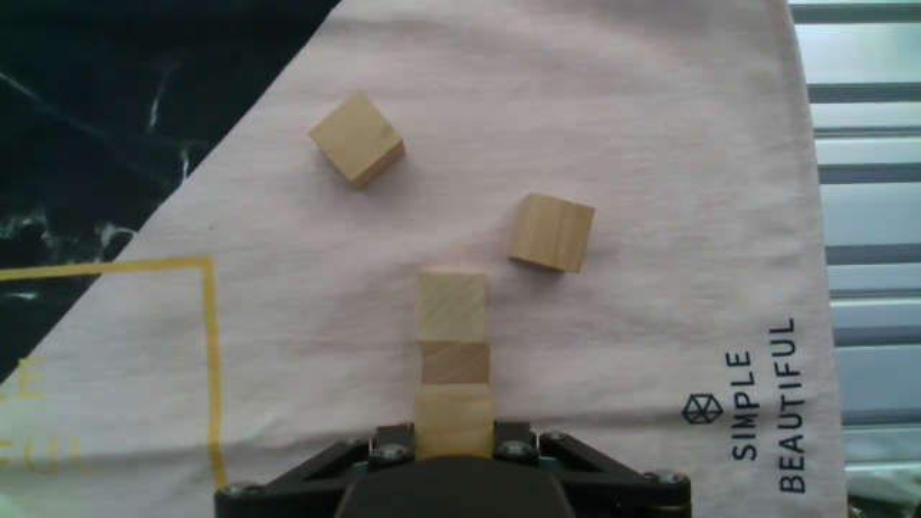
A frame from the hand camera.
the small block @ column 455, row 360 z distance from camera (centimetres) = 28.0
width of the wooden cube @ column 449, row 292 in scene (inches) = 1.1
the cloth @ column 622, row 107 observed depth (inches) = 12.4
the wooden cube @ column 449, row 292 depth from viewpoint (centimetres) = 28.1
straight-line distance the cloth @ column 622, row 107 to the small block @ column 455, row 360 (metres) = 0.145
